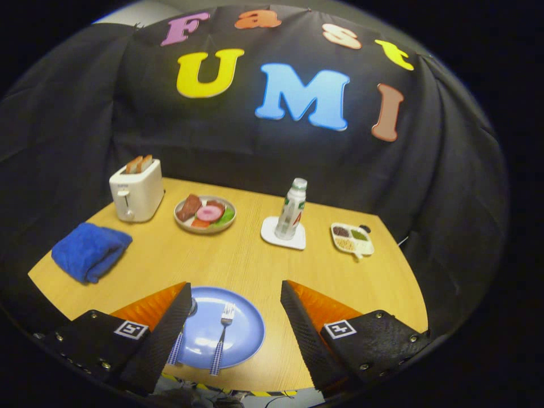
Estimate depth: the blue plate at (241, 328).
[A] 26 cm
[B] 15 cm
A
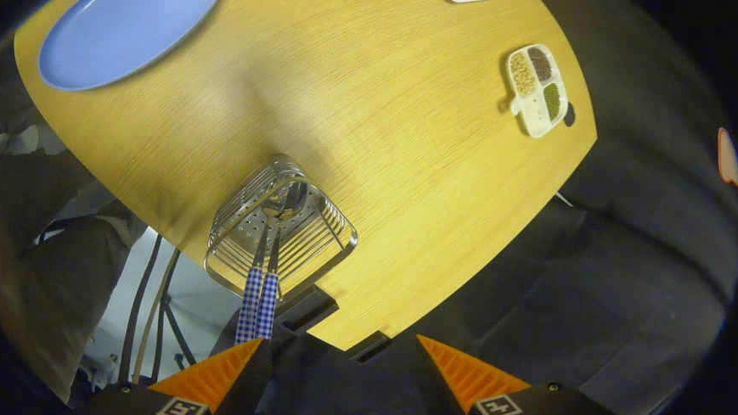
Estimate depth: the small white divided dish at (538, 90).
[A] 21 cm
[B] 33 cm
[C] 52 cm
B
